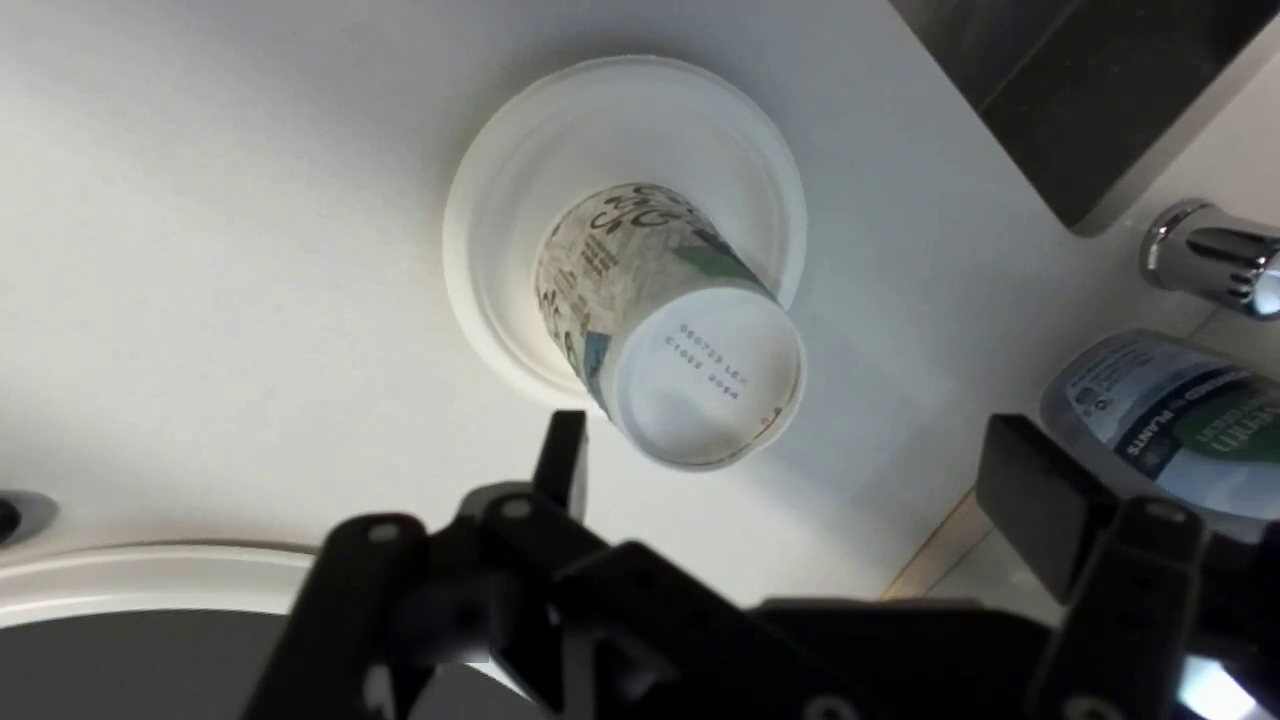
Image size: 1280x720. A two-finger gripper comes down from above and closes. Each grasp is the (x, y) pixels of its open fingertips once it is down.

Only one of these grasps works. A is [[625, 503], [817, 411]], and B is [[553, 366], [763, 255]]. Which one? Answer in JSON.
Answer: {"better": "B", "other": "slips"}

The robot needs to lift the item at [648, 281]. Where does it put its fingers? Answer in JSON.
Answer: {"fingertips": [[547, 373], [786, 275]]}

